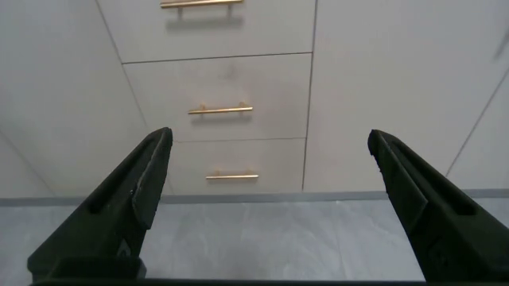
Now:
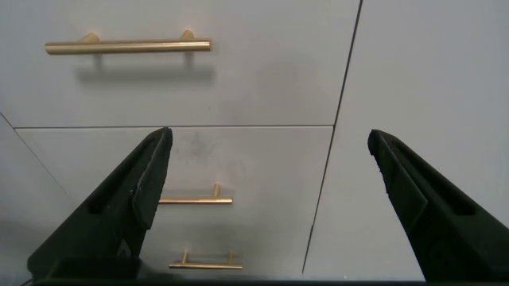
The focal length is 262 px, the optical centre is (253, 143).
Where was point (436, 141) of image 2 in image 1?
[374, 61]
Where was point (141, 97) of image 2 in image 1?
[200, 35]
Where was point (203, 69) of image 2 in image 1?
[235, 16]
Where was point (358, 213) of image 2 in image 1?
[336, 127]
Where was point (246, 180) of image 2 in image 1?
[259, 97]
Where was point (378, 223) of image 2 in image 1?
[352, 137]
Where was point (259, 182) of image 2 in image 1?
[268, 99]
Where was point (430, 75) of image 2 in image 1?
[359, 14]
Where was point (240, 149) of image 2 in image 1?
[255, 72]
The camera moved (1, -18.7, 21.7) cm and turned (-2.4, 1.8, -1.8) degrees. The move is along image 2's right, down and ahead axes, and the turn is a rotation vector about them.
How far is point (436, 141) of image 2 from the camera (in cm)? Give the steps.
Same point in image 1: (374, 61)
Lens distortion: small
With the camera's turn undone = (374, 61) rotated by (2.4, -1.8, 1.8) degrees = (368, 54)
Shift in y = 54 - 141 = -87 px
Pixels from centre = 54 - 143 = -89 px
Depth = (focal length * move down - pixels from centre * move ahead) / shift = (262 * (-18.7) - (-89) * 21.7) / (-87) = (-4899.4 - (-1931.3)) / (-87) = -2968.1 / (-87) = 34.1 cm
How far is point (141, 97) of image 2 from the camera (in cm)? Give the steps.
Same point in image 1: (200, 35)
Lens distortion: small
With the camera's turn undone = (200, 35) rotated by (2.4, -1.8, 1.8) degrees = (194, 19)
Shift in y = 19 - 97 = -78 px
Pixels from centre = 19 - 143 = -124 px
Depth = (focal length * move down - pixels from centre * move ahead) / shift = (262 * (-18.7) - (-124) * 21.7) / (-78) = (-4899.4 - (-2690.8)) / (-78) = -2208.6 / (-78) = 28.3 cm
